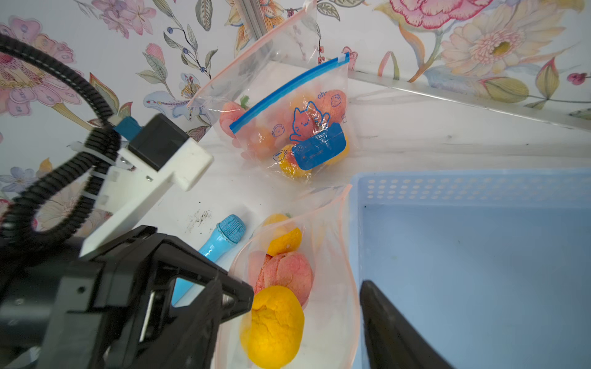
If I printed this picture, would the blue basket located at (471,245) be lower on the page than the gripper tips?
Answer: No
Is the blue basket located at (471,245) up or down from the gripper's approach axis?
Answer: Down
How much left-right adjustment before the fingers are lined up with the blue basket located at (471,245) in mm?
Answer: Right: 246 millimetres
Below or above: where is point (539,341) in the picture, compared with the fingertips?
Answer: Below
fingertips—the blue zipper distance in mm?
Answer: 346 millimetres
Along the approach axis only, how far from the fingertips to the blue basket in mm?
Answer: 151 millimetres
